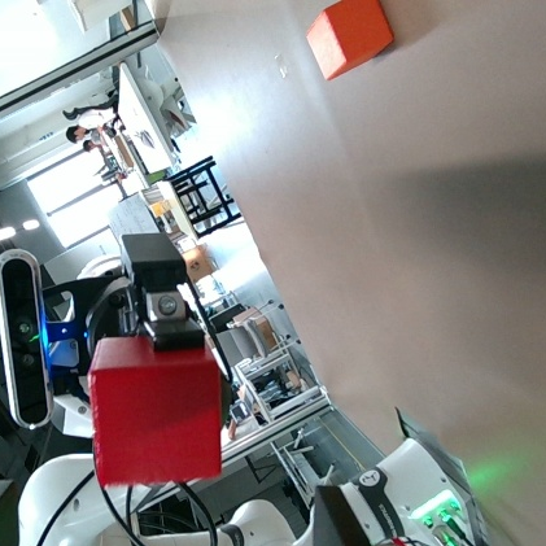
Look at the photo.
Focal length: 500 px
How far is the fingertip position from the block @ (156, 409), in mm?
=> 86 mm
